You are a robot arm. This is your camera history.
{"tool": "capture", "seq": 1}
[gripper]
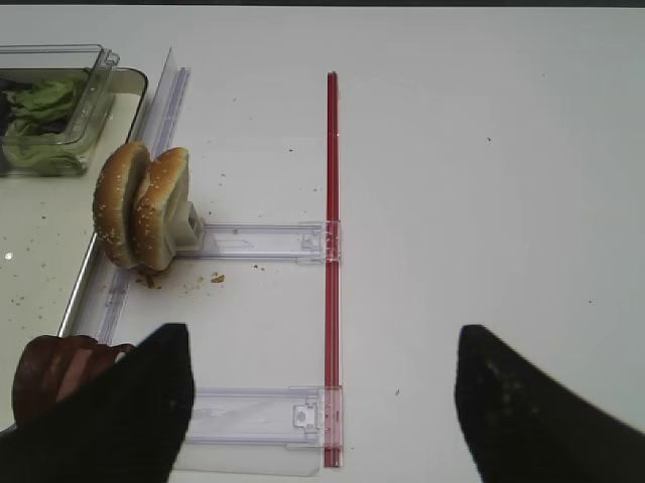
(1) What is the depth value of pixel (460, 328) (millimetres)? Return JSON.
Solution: {"estimate_mm": 362}
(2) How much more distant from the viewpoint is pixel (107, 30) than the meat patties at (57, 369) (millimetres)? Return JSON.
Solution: {"estimate_mm": 312}
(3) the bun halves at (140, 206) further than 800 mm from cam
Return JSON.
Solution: {"estimate": false}
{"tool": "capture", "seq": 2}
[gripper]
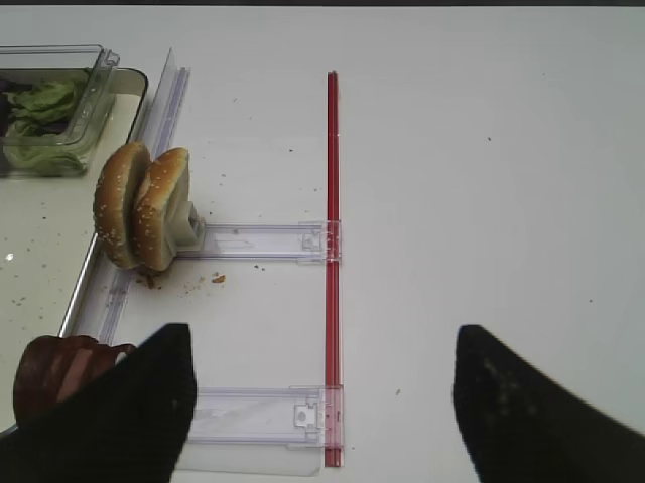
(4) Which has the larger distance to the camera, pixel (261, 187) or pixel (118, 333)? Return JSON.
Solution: {"estimate": "pixel (261, 187)"}
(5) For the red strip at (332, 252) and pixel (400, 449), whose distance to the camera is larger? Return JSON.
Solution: {"estimate": "red strip at (332, 252)"}
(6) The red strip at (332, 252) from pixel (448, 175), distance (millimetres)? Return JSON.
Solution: {"estimate_mm": 138}
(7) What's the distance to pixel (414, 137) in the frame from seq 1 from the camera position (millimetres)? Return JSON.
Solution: {"estimate_mm": 484}
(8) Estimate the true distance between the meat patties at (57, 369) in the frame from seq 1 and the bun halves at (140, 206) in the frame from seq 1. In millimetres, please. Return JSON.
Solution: {"estimate_mm": 111}
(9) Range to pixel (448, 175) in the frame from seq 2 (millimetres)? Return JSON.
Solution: {"estimate_mm": 454}
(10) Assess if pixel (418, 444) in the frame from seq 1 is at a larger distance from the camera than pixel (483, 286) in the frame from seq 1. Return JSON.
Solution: {"estimate": false}
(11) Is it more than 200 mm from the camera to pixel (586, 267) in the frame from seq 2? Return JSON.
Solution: {"estimate": true}
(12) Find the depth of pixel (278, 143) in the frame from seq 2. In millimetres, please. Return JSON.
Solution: {"estimate_mm": 479}
